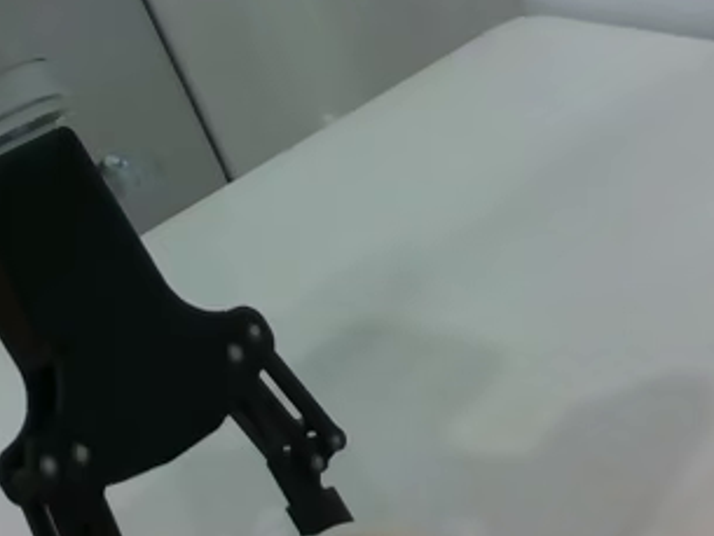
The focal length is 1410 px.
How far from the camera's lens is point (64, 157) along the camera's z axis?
363 mm

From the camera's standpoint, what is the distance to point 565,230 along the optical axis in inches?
25.25

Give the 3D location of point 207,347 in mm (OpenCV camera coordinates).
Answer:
(-41, 22, 386)

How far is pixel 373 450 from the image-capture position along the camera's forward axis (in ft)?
1.784

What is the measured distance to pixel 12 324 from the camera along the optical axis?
0.357 metres

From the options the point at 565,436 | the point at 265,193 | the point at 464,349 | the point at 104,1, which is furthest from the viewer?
the point at 104,1

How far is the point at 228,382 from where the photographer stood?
39.0 cm

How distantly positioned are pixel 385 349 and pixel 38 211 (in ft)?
0.881

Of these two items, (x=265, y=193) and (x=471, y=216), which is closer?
(x=471, y=216)

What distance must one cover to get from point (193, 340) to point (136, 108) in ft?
4.945

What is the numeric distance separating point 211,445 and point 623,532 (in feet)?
0.635

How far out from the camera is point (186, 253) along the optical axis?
766 mm

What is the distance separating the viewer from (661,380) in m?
0.521

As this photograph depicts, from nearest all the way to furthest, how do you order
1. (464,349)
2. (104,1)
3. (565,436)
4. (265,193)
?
(565,436), (464,349), (265,193), (104,1)

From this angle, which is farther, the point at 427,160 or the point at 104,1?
the point at 104,1

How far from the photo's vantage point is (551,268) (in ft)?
2.027

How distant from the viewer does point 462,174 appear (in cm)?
72.7

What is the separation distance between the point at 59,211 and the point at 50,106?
27 mm

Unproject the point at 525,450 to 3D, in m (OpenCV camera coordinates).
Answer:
(0.060, 0.065, 0.512)

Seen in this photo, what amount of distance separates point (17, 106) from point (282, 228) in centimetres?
40.0

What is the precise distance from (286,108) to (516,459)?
3.928ft

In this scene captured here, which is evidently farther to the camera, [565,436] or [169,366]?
[565,436]

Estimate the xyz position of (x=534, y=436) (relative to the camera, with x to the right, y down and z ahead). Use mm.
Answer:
(64, 61, 517)
